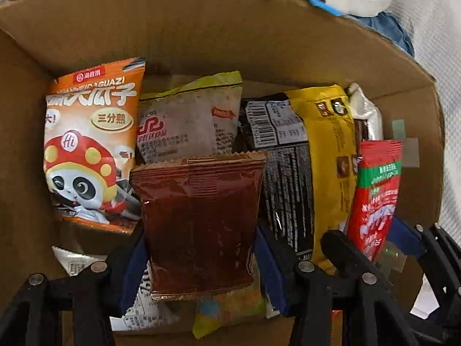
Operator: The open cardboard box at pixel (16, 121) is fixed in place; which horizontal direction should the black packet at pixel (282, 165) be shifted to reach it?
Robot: left
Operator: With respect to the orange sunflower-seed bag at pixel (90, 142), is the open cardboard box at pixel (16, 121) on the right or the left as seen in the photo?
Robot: left
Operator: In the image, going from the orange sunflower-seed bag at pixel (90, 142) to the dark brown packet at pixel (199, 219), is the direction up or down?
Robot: down
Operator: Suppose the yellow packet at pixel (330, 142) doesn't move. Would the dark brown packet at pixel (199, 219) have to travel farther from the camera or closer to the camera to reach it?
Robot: farther
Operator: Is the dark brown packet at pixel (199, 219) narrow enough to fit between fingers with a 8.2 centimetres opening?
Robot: yes
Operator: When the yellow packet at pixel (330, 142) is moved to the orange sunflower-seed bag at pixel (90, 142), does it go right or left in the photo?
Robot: left
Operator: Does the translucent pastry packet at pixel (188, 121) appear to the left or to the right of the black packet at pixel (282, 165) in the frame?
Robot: left
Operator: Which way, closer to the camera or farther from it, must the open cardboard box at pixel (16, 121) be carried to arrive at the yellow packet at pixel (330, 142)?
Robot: farther
